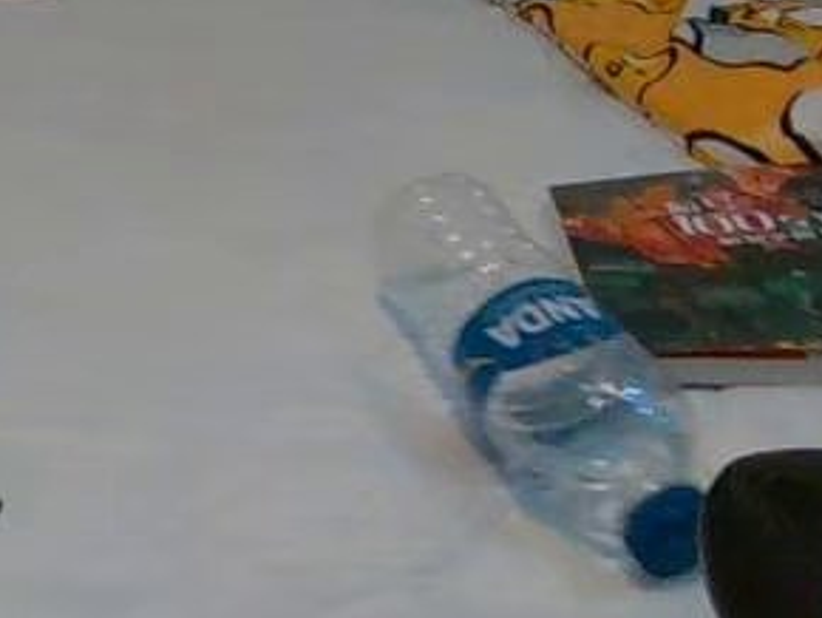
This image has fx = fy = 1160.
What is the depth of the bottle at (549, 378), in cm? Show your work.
Physical size: about 6.6 cm
Endpoints: (470, 441), (620, 324)
Size in the image = sqrt((620 - 470)^2 + (441 - 324)^2) = 190 px
Distance from the camera = focal length * physical size / size in the image = 1160 * 6.6 / 190 = 40.3 cm
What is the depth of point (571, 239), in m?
0.54
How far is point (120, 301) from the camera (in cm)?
54.3
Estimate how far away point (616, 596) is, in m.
0.36
